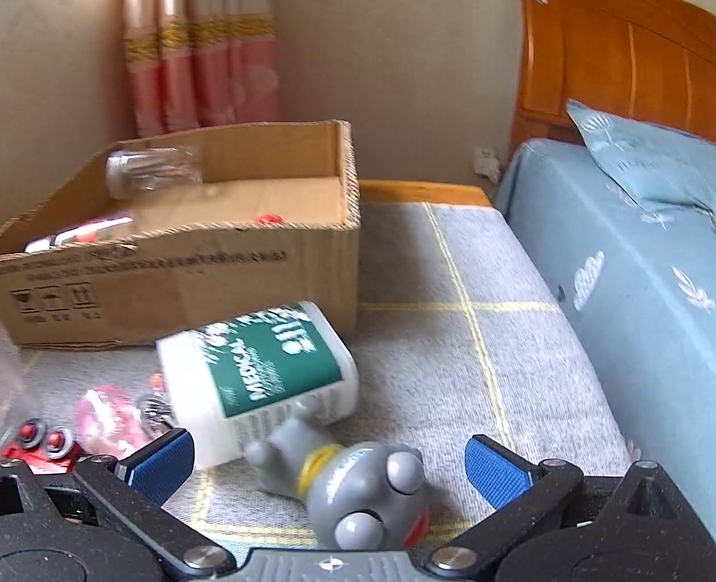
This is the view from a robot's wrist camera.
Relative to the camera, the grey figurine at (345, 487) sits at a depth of 5.3 in.
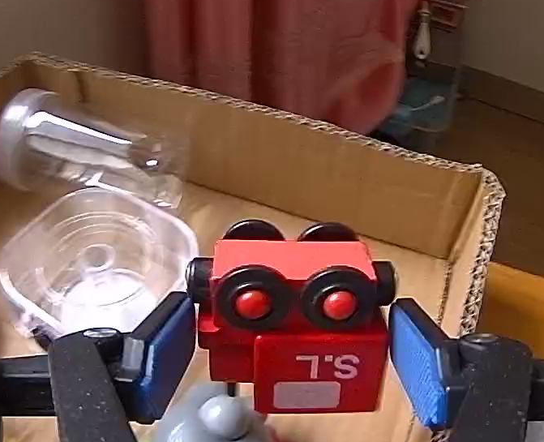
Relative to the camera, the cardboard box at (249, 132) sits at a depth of 10.9 in.
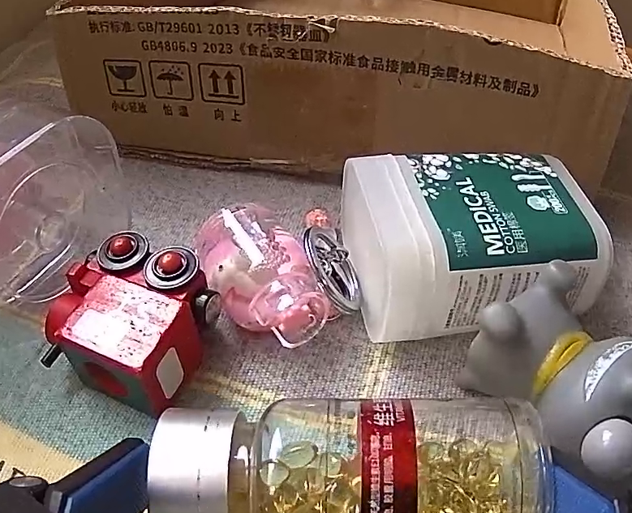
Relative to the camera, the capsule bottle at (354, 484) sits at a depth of 4.3 in.
